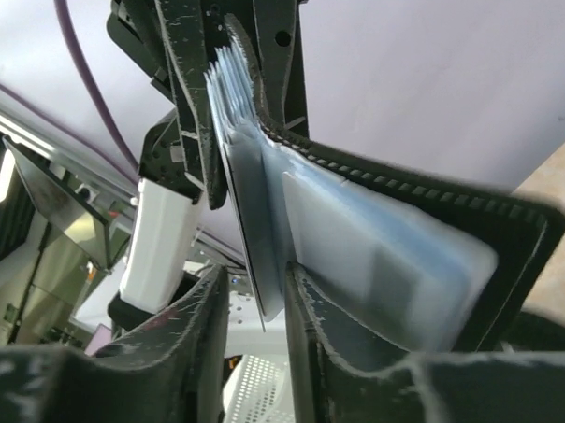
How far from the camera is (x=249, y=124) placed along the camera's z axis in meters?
0.139

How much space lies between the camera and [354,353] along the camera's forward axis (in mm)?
71

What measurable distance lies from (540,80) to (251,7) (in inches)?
21.51

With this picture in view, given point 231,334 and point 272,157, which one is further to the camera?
point 231,334

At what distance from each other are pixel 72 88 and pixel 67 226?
0.849ft

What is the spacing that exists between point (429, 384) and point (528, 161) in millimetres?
710

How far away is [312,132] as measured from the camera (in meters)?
0.663

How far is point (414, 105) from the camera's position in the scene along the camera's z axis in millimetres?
618

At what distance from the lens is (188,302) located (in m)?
0.103

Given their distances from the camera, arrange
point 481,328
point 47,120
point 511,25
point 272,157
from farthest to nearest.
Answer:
point 47,120 → point 511,25 → point 272,157 → point 481,328

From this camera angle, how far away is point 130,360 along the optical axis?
0.210 feet

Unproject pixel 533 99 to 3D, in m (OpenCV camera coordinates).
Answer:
(0.360, -0.161, 0.590)

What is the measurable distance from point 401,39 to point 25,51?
0.610 metres

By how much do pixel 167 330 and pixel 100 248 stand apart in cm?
72.6

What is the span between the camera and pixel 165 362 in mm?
61

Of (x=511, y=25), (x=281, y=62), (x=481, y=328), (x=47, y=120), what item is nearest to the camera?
(x=481, y=328)

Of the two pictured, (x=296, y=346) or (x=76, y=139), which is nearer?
(x=296, y=346)

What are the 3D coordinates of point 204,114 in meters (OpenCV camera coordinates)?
(-0.034, -0.042, 0.173)

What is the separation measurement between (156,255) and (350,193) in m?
0.330

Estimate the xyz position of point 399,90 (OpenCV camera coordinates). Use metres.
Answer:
(0.175, -0.182, 0.610)

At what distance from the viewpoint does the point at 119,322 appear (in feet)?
1.469

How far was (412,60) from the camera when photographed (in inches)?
23.14
